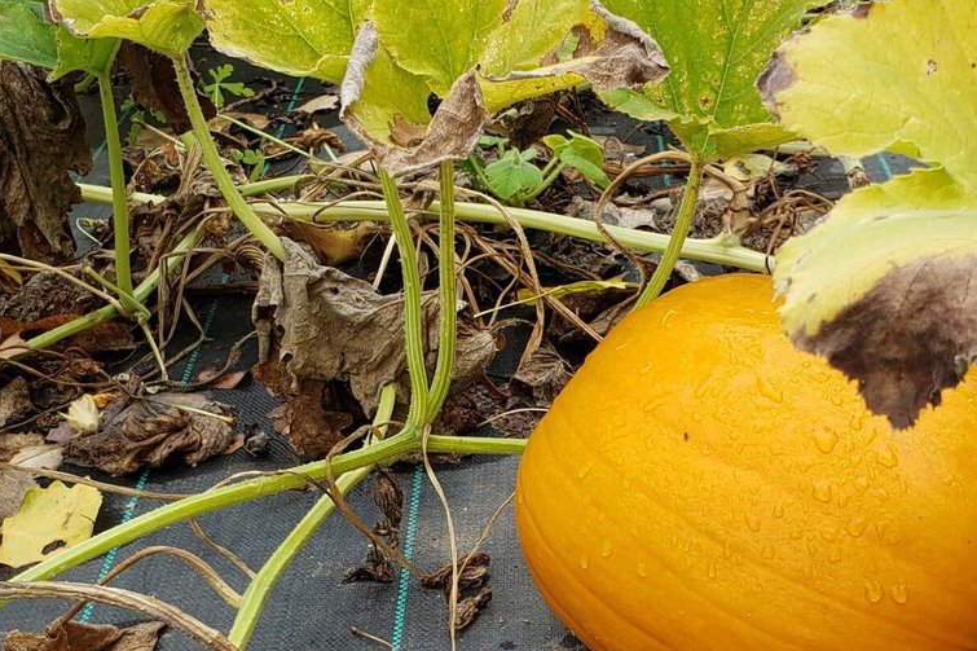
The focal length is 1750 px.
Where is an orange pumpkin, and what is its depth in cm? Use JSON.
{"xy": [788, 532], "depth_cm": 70.2}
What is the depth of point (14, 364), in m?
1.026
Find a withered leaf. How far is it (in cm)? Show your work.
Location: (339, 347)
Edges: (256, 337), (488, 361)
Size in pixels = √((488 − 256)² + (361 − 337)²) = 233 px
True size ≈ 12.2 cm
Distance = focal length × true size / size in pixels = 1750 × 12.2 / 233 = 91.6 cm
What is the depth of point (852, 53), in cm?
60.2
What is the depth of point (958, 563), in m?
0.696
